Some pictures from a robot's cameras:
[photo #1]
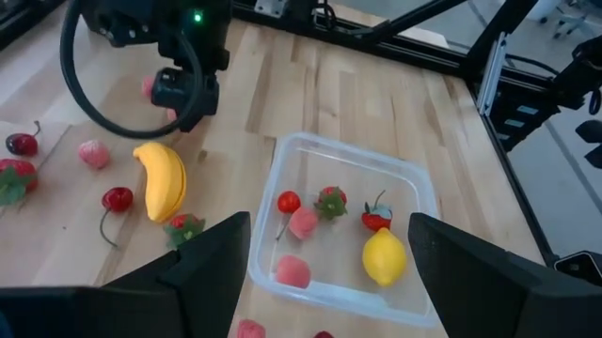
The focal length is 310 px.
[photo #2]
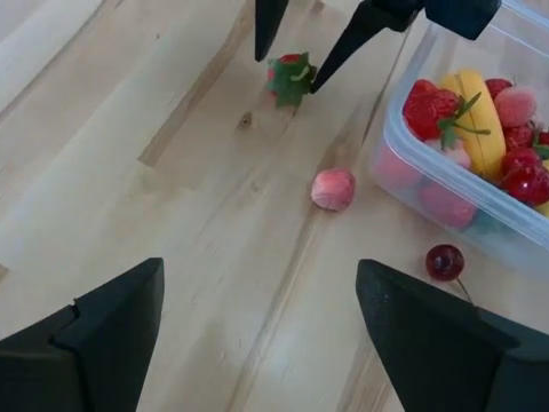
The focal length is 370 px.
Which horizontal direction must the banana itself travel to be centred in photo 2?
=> Left
